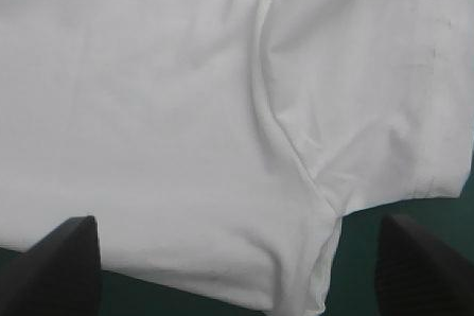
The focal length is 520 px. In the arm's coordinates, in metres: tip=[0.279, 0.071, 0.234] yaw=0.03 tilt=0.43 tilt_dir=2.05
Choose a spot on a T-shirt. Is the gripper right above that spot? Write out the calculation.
T-shirt: at (156, 44)
Spot straight below the gripper: (288, 185)
Offset right in the image ≈ -0.074 m
Offset up in the image ≈ 0.074 m
Image right, in the arm's axes = (cos(yaw), sin(yaw)) = (cos(0.03), sin(0.03)) = (1.000, 0.030)
Image up, in the arm's axes = (-sin(yaw), cos(yaw)) = (-0.030, 1.000)
Move = offset right * image right + offset up * image up = -0.074 * (1.000, 0.030) + 0.074 * (-0.030, 1.000) = (-0.076, 0.072) m
Target = tip + move = (0.279, 0.071) + (-0.076, 0.072) = (0.203, 0.143) m
Distance to move = sqrt((-0.076)^2 + 0.072^2) = 0.105 m
Lined up (within 0.02 m)? 0.105 >= 0.02, so no
